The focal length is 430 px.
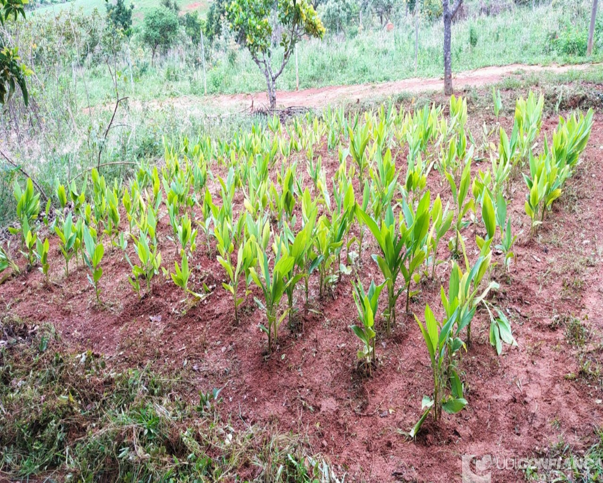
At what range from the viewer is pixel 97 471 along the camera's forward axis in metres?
1.51

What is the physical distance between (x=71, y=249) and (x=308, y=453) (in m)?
2.18

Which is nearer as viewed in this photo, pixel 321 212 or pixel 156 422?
pixel 156 422

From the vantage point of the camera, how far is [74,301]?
8.22ft

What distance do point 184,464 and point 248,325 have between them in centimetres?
76

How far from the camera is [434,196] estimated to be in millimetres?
3314

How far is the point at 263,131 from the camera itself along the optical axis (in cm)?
489

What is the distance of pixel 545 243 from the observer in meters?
2.53

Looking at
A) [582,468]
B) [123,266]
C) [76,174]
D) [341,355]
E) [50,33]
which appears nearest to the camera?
[582,468]

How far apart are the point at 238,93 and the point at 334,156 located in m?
9.77

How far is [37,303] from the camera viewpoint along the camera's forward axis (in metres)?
2.52

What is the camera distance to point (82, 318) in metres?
2.34

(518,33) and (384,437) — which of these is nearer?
(384,437)

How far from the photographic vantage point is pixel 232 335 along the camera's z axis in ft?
6.88

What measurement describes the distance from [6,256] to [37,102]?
4.09 metres

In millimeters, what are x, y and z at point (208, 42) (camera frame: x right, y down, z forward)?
(-4408, -9384, 20359)

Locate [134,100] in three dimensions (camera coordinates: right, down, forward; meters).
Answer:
(-3.34, -2.83, 8.63)

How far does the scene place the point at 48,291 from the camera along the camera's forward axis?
2.62 metres

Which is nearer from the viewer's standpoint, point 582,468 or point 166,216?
point 582,468

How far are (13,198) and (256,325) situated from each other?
3.20 meters

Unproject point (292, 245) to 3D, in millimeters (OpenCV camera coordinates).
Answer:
(-39, 18, 1900)

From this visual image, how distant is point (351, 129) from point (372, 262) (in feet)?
6.57

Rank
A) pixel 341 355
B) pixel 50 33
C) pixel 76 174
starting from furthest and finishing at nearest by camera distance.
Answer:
pixel 50 33, pixel 76 174, pixel 341 355
